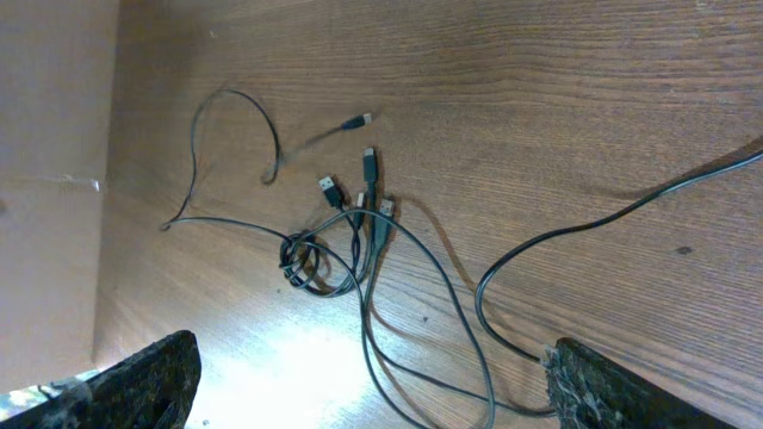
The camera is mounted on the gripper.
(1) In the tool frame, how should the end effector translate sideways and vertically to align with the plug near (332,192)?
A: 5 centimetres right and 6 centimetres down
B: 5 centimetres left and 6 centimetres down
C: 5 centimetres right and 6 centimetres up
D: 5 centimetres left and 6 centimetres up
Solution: B
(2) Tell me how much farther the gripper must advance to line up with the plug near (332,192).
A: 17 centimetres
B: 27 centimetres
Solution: B
